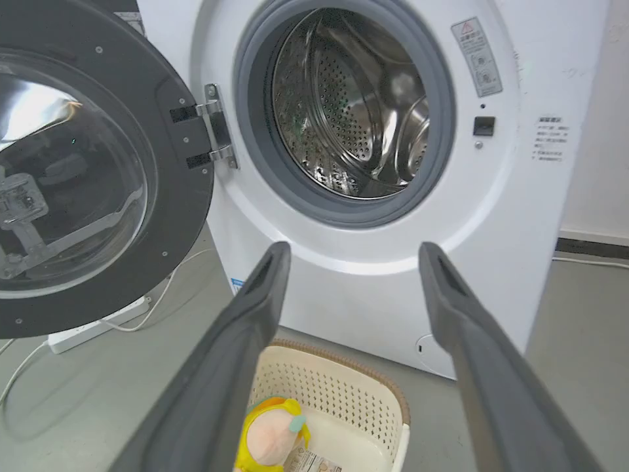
1. Depth to point (394, 179), please. No need to be exact. Reply in plain English.
Point (394, 179) appears at a camera distance of 841 mm.
2. Where along the depth axis is point (247, 62), counting from the camera? No need to be exact. Reply in plain English.
The scene depth at point (247, 62) is 473 mm.
3. What depth would a depth sensor at the camera report for point (377, 266)? No need to be exact. Reply in plain English.
From where the picture was taken, point (377, 266) is about 531 mm away.
4. distance camera point (277, 361)
No need to be exact. Reply in plain English.
The camera sees point (277, 361) at a depth of 572 mm.
5. Tell which is farther away: point (289, 400) or point (217, 167). Reply in plain English.
Of point (289, 400) and point (217, 167), the one with the larger depth is point (217, 167).
6. From point (277, 361), how far is point (377, 266)? No need to be exact. Reply in plain English.
In the real scene, point (277, 361) and point (377, 266) are separated by 243 mm, point to point.
7. i need the depth for point (596, 419)
No need to be exact. Reply in plain English.
Relative to the camera, point (596, 419) sits at a depth of 488 mm.
